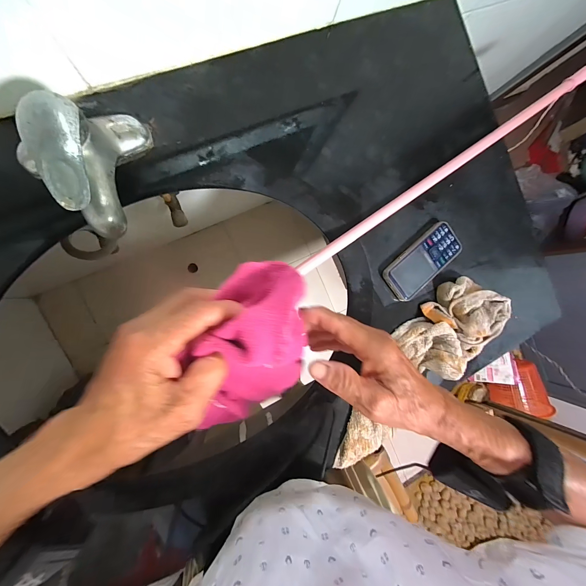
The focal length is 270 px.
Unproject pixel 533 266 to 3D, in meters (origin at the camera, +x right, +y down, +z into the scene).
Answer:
(0.422, -0.047, 0.465)

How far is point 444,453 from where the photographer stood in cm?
25.7

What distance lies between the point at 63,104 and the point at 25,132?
0.127 ft

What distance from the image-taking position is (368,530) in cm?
24.3

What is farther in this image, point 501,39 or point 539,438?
point 501,39

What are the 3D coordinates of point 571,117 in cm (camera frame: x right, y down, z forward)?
(160.7, -101.2, 153.1)

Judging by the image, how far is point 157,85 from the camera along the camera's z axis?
327mm

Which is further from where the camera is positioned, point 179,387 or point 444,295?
point 444,295

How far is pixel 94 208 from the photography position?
0.255 metres

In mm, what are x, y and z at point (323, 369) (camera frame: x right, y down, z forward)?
(23, 58, 202)

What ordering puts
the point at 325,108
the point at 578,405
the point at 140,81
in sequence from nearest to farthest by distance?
the point at 140,81
the point at 325,108
the point at 578,405

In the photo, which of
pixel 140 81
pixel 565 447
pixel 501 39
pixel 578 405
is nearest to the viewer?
pixel 140 81

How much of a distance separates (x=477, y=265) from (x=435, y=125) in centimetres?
23.2

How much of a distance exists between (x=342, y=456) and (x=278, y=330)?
0.315 m

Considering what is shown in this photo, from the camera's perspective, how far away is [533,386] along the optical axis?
120.5 cm

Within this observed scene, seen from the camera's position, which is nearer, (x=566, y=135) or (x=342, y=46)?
(x=342, y=46)

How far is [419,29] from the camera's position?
1.280 ft

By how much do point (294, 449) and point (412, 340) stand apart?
0.777 ft

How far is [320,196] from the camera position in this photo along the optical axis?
0.382 metres

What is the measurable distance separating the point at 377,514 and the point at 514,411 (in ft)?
2.237

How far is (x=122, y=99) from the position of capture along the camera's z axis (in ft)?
1.036

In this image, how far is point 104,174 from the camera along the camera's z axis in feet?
0.882
